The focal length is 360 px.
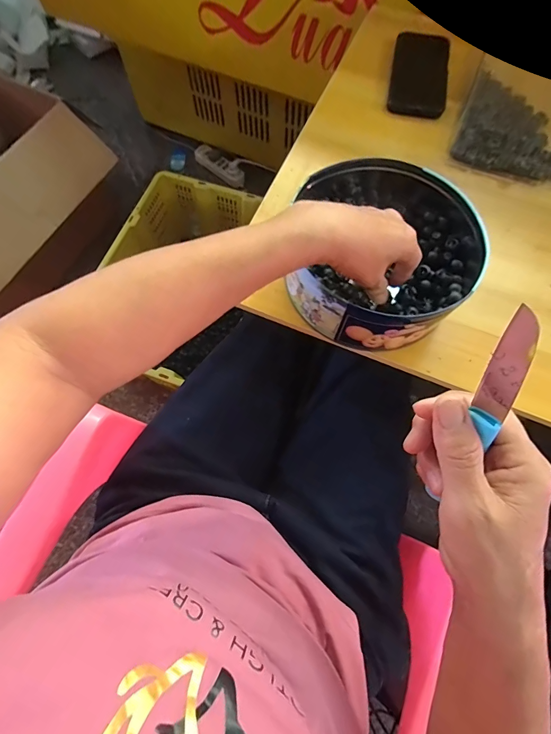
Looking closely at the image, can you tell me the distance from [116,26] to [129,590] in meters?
1.358

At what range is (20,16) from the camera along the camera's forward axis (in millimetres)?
1293

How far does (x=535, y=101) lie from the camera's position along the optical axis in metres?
0.498

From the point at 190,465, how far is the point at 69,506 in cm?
13.6

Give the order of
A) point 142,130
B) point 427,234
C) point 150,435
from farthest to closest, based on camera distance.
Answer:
point 142,130, point 150,435, point 427,234

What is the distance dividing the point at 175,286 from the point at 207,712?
245mm

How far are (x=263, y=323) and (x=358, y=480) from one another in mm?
251

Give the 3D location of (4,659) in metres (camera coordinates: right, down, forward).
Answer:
(-0.114, 0.123, 0.152)

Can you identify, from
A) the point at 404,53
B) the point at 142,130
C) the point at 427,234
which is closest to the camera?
the point at 427,234

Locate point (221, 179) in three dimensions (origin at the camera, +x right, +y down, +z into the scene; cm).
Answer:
(-17.4, -60.1, 115.9)

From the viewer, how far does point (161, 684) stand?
0.187 metres

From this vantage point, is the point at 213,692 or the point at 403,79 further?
the point at 403,79

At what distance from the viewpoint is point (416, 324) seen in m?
0.337

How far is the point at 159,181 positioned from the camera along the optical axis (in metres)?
0.842

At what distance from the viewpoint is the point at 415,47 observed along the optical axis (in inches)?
21.27

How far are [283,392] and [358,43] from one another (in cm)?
54.5

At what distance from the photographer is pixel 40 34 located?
1.248 m

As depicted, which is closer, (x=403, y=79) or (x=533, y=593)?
(x=533, y=593)

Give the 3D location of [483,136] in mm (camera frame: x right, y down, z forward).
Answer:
(270, -299, 468)

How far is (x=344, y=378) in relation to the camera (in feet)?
1.650

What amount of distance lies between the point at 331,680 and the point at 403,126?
63.6 centimetres

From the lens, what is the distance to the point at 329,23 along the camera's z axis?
0.683 m

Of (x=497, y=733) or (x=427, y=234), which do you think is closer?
(x=497, y=733)
